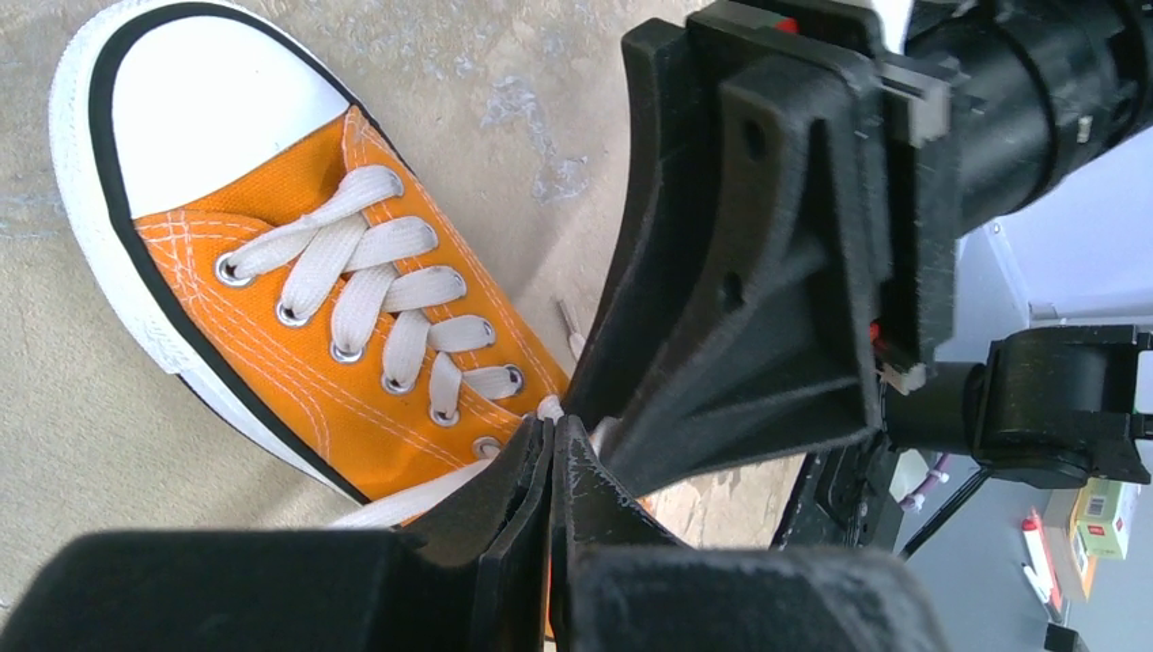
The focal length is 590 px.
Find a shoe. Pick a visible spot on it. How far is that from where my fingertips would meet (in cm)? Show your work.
Where the fingertips would meet: pixel (554, 430), depth ≈ 14.8 cm
Shoe: pixel (302, 291), depth ≈ 15.1 cm
Forward = object depth − fingertip depth = 15.1 − 14.8 = 0.3 cm
Right of the fingertips ≈ -6.6 cm
Down from the fingertips ≈ -3.5 cm
Straight-line distance = √(forward² + right² + down²) = √(0.3² + (-6.6)² + (-3.5)²) = 7.5 cm
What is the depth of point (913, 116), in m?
0.10
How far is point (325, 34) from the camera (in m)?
0.20
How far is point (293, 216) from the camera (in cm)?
15.1
